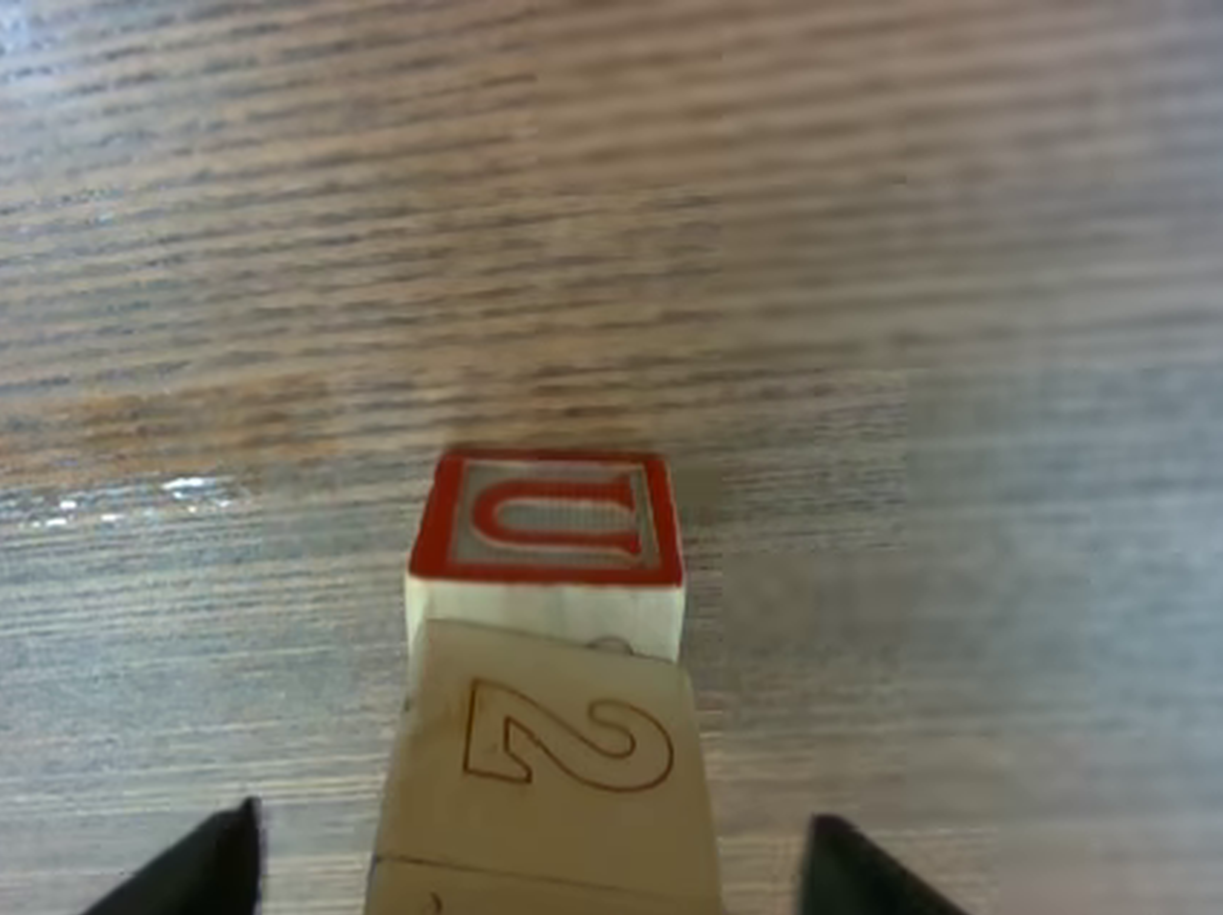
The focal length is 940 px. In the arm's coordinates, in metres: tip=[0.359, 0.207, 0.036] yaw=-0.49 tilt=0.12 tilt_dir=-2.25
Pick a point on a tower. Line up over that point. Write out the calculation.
Tower: at (539, 740)
Where the gripper would land: (537, 591)
Error right in the picture ≈ 0.001 m
Error up in the picture ≈ 0.015 m, ignoring height (the point only appears below the landing spot because of the viewpoint)
Picture right, in the arm's axes = (cos(yaw), sin(yaw)) = (cos(-0.49), sin(-0.49)) = (0.882, -0.471)
Picture up, in the arm's axes = (-sin(yaw), cos(yaw)) = (0.471, 0.882)
Move = error right × picture right + error up × picture up = 0.001 × (0.882, -0.471) + 0.015 × (0.471, 0.882) = (0.008, 0.013) m
New position = tip + move = (0.359, 0.207) + (0.008, 0.013) = (0.367, 0.220) m
Length of the move = √(0.008² + 0.013²) = 0.015 m
Lined up before the move (within 0.02 m)? 0.015 < 0.02, so yes
